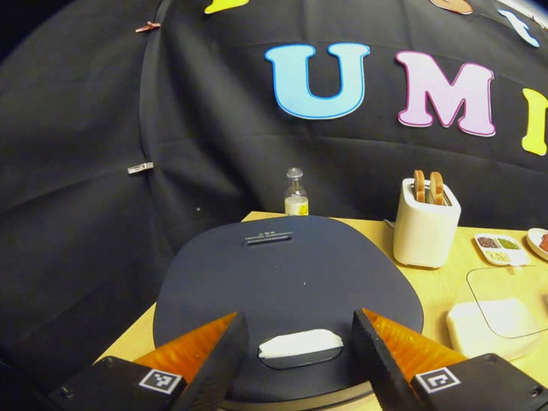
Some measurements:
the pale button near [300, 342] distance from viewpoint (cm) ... 14
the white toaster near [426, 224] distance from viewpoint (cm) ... 40
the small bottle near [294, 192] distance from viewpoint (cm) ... 59
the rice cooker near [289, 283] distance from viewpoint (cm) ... 20
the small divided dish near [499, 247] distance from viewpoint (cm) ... 42
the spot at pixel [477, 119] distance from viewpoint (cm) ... 50
